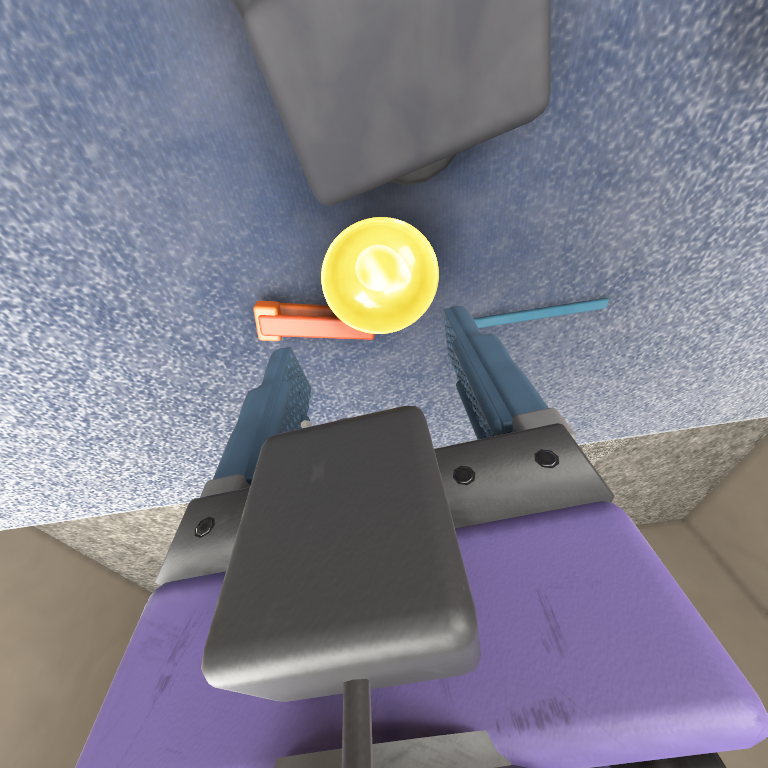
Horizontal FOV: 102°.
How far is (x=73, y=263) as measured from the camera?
219 mm

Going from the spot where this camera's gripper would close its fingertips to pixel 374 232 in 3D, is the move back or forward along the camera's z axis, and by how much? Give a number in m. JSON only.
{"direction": "forward", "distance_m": 0.056}

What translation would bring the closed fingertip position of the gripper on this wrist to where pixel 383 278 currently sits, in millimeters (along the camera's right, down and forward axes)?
(6, -64, 81)

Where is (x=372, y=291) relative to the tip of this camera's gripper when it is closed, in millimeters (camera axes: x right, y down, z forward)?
(-3, -56, 86)

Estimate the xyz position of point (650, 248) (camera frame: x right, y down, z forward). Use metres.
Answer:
(0.214, -0.109, 0.248)

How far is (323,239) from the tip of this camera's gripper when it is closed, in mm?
116

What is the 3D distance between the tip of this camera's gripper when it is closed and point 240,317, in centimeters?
15.4

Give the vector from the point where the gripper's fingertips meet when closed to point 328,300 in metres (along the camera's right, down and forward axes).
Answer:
(-0.033, -0.041, 0.058)

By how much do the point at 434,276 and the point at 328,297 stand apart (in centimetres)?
7.4

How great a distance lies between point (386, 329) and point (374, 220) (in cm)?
7.6

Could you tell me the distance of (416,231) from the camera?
7.56 inches

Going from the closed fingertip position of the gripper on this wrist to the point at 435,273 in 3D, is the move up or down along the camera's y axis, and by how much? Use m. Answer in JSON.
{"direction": "up", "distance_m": 0.058}

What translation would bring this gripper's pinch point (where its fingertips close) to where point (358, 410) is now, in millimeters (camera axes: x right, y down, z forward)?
(-22, 45, 175)

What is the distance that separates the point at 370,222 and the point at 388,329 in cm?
7.5

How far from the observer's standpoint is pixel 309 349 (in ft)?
0.919

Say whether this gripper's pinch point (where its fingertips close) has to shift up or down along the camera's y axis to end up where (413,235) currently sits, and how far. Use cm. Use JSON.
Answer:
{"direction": "up", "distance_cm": 7.9}

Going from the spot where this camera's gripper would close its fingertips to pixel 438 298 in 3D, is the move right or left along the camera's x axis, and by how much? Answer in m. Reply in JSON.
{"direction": "right", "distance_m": 0.052}

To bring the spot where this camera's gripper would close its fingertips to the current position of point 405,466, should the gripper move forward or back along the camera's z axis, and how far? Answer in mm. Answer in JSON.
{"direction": "back", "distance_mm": 111}

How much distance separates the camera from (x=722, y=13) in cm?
16.9

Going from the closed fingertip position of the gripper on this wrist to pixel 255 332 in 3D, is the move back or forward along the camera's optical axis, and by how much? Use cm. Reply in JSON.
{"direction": "forward", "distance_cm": 10.8}
